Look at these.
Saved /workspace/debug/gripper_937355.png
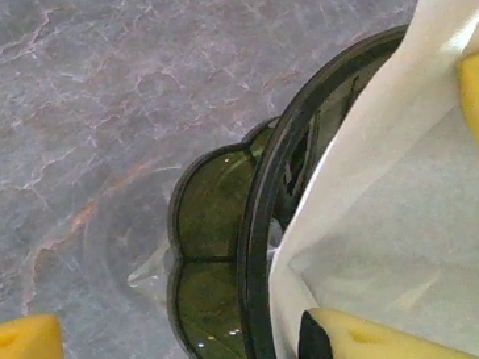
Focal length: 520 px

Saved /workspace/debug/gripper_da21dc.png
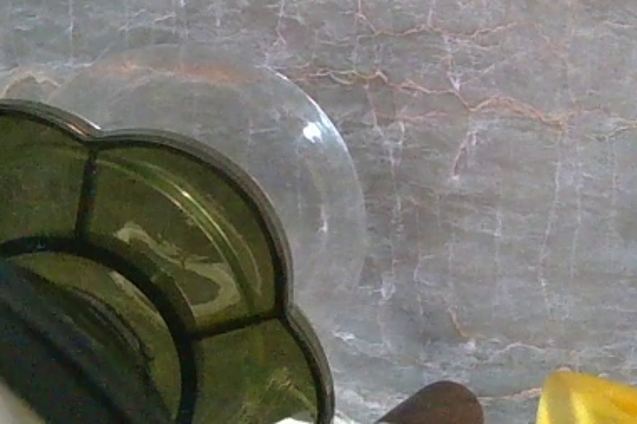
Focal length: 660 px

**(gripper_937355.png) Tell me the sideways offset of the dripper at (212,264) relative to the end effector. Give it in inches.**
0.4in to the right.

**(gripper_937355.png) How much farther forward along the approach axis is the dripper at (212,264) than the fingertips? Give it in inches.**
2.3in.

